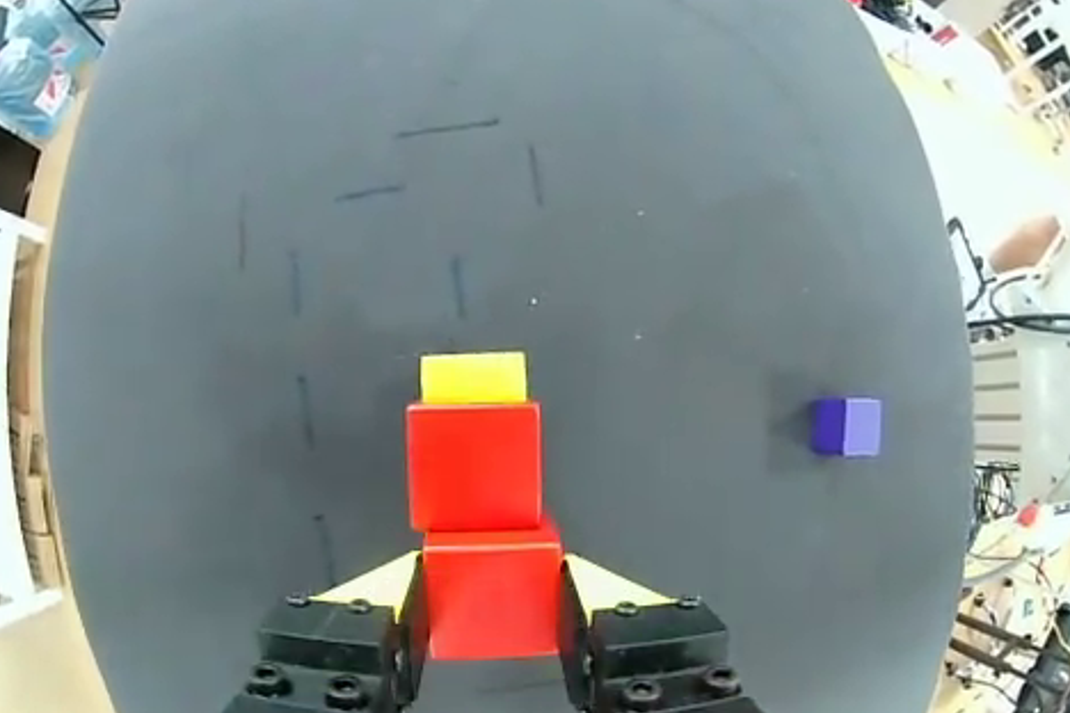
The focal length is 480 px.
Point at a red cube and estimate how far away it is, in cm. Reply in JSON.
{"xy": [472, 453], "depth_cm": 10.4}
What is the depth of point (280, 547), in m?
0.224
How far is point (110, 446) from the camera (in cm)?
22.6
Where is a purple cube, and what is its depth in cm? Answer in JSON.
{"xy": [847, 423], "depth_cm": 19.7}
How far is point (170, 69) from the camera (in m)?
0.242
